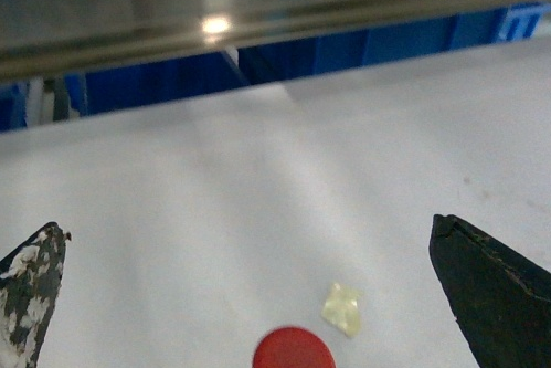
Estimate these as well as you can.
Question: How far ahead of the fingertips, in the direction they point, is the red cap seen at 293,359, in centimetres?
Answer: 4.7

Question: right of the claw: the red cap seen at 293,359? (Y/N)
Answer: Y

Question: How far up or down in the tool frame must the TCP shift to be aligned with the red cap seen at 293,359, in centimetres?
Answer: 12.1 down

